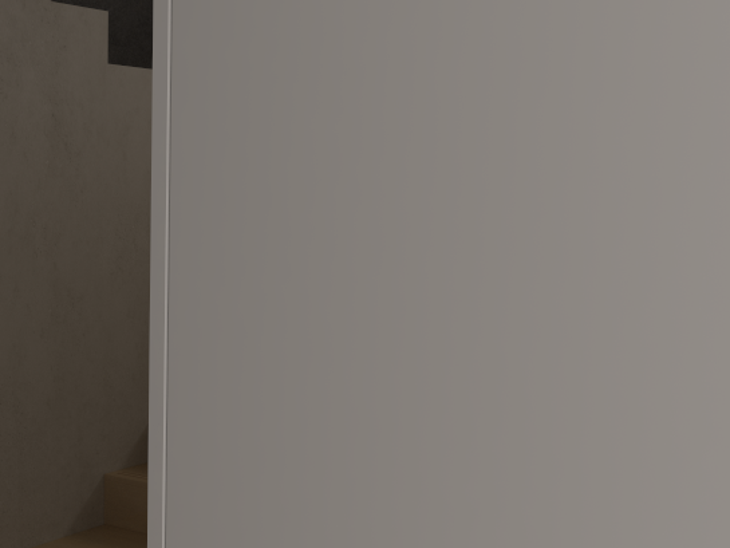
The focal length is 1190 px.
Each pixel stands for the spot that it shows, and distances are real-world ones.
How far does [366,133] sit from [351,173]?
3 cm

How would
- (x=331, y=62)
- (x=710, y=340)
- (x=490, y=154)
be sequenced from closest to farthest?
(x=710, y=340)
(x=490, y=154)
(x=331, y=62)

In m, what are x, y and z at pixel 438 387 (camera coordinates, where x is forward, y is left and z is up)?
(0.87, -0.05, -0.08)

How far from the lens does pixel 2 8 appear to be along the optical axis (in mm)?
3785

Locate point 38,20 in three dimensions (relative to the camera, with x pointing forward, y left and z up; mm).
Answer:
(3906, 1057, 822)

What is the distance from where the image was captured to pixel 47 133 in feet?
13.0

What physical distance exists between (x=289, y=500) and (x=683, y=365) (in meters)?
0.35

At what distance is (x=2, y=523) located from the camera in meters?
3.93

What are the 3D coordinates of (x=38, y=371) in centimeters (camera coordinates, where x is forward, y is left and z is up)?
(401, 107, -32)

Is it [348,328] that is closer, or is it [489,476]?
[489,476]

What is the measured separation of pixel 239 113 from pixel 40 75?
3.17 metres

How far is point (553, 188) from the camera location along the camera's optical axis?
31.7 inches

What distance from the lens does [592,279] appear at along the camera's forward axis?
0.79 m

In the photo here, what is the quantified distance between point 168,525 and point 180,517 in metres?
0.02

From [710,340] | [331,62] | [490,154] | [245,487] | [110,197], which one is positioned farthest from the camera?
[110,197]

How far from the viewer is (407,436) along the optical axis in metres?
0.88

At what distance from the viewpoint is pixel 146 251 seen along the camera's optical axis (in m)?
4.39

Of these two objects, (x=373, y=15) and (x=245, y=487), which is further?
(x=245, y=487)

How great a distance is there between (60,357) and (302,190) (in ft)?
10.9

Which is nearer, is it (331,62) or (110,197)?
(331,62)

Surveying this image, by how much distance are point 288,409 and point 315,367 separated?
0.14 ft

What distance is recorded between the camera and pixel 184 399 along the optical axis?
3.30 feet

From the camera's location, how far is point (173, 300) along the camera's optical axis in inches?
39.6
